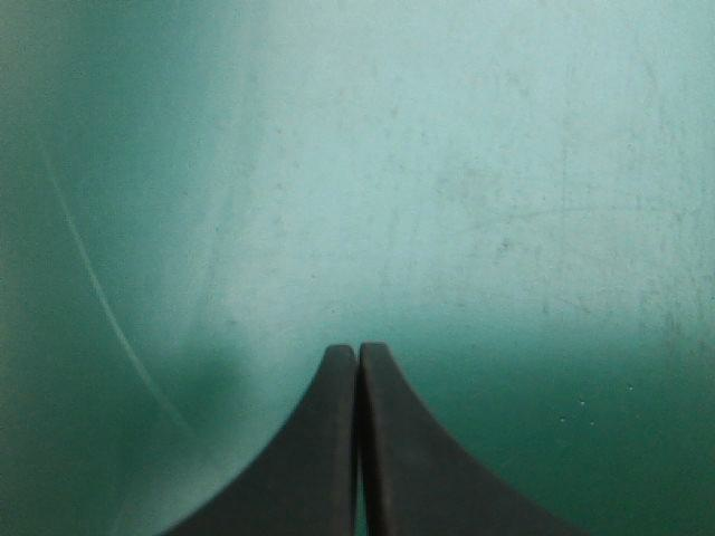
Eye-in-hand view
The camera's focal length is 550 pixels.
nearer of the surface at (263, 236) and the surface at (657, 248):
The surface at (263, 236).
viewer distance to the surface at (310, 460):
3.0 inches.
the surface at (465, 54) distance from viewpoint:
10.8 inches.
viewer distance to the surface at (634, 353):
10.9 inches.
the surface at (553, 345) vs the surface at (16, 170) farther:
The surface at (553, 345).
